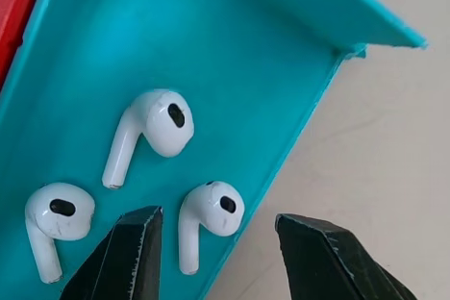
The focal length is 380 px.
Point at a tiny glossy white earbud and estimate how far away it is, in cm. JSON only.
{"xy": [213, 205], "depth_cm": 11.0}
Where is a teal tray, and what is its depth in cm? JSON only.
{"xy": [252, 43], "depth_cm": 11.1}
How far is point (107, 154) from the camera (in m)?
0.113
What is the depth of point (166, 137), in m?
0.101
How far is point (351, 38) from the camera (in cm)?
10.1
